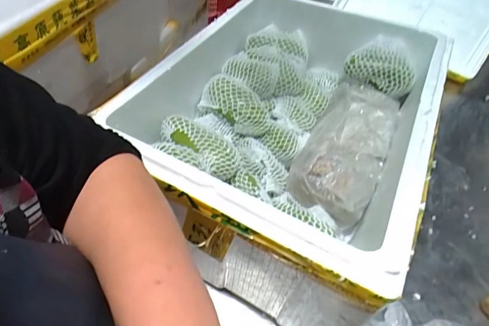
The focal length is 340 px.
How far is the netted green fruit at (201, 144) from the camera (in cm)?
51.4
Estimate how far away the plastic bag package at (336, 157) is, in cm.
57.0
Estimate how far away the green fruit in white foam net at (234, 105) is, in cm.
61.7
